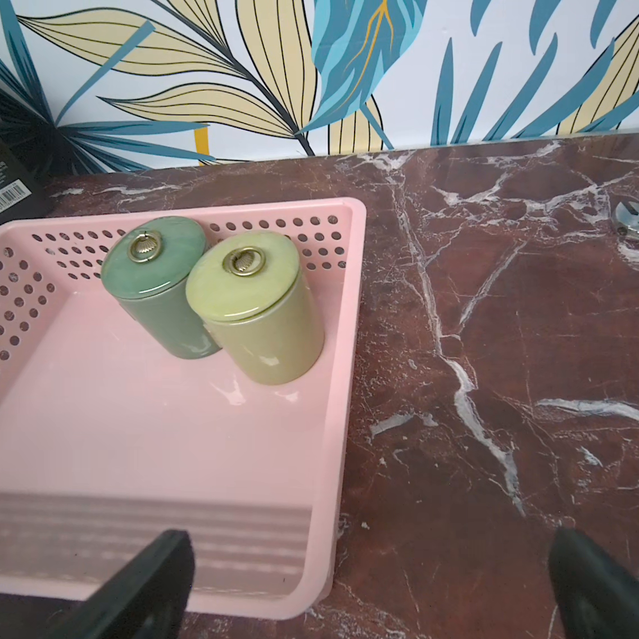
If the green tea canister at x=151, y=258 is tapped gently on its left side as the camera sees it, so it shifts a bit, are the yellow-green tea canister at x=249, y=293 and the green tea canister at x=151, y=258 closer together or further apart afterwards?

Closer together

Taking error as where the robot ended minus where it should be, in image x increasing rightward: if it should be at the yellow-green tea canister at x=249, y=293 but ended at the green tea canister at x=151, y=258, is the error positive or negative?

Negative

